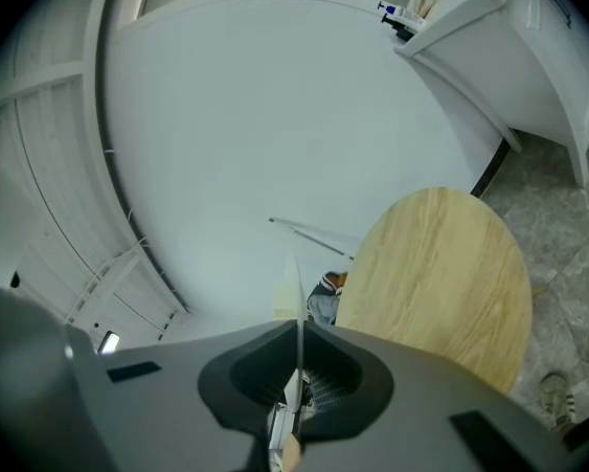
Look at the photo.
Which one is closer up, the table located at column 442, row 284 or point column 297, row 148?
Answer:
It looks like the table located at column 442, row 284 is nearer.
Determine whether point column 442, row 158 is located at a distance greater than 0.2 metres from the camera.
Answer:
Yep
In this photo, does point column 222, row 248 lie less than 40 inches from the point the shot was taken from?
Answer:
Nope
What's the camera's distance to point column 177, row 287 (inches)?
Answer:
About 88 inches.
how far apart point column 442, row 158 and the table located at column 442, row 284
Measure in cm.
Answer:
74 centimetres
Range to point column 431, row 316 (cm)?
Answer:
About 18 centimetres from the camera.
